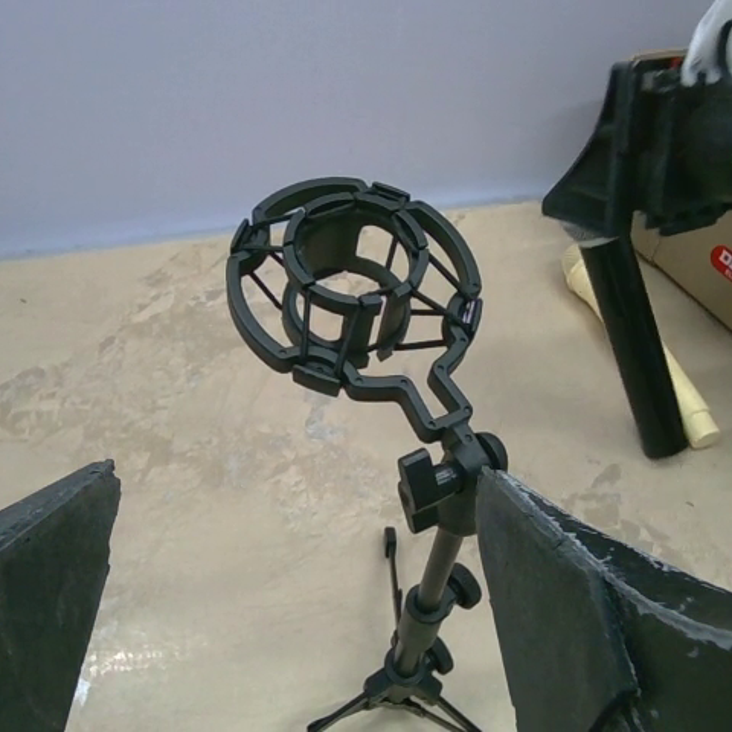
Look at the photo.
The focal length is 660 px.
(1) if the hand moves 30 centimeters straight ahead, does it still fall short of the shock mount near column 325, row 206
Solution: nope
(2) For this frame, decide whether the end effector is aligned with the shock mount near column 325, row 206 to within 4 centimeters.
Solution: yep
